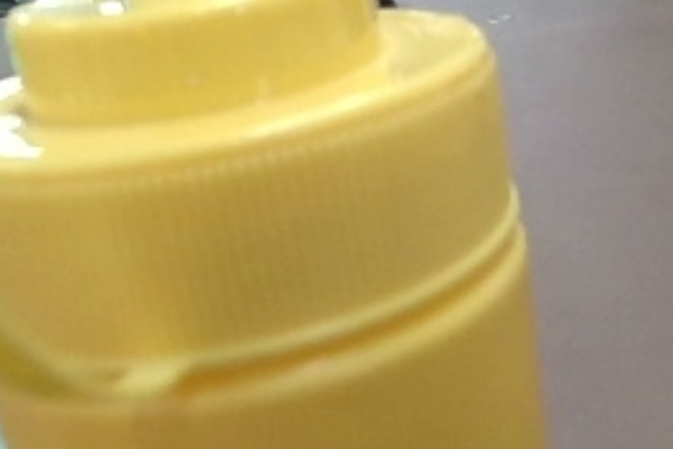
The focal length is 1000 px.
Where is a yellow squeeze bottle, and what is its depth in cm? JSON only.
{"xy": [233, 192], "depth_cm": 8.1}
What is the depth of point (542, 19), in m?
0.966
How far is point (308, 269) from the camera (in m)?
0.084
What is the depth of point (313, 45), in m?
0.090
